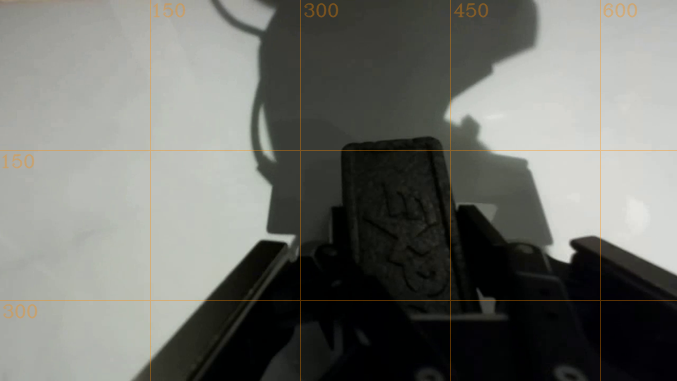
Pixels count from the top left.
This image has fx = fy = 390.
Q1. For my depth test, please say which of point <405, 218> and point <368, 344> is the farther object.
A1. point <405, 218>

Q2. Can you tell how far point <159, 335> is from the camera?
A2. 19 cm

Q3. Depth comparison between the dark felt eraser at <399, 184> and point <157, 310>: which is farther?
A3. point <157, 310>

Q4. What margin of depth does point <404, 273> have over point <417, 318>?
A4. 5 cm

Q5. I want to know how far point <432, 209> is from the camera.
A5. 16 cm

